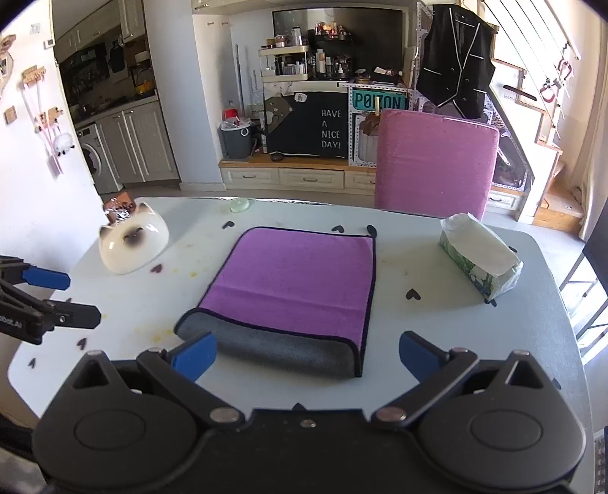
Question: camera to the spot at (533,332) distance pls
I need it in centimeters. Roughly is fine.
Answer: 39 cm.

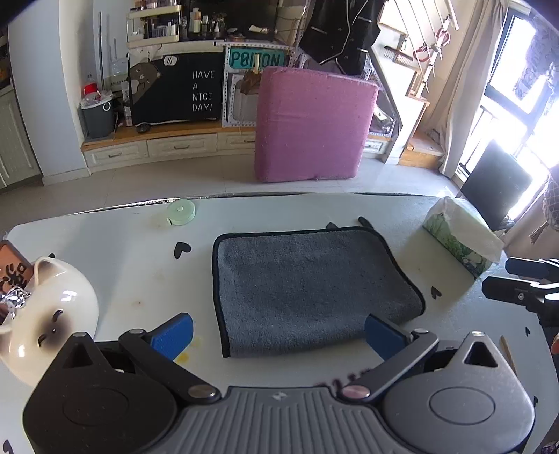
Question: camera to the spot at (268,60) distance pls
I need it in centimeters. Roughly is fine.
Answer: 124 cm.

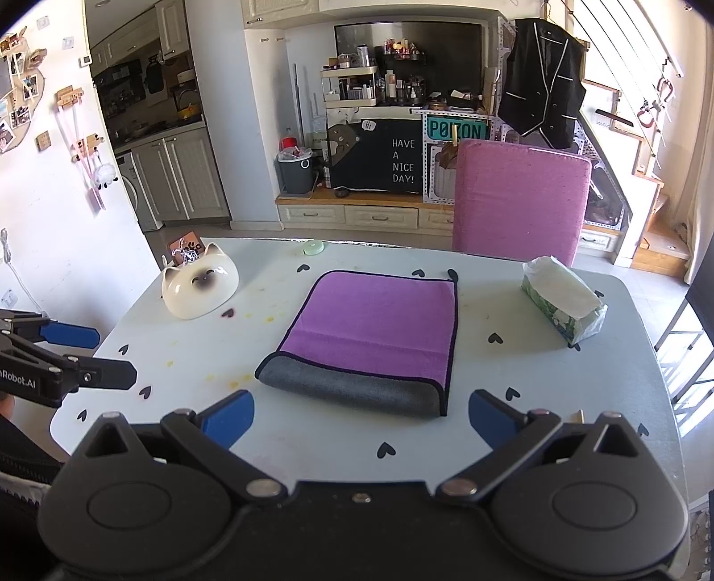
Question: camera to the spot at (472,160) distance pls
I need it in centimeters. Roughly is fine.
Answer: 149 cm.

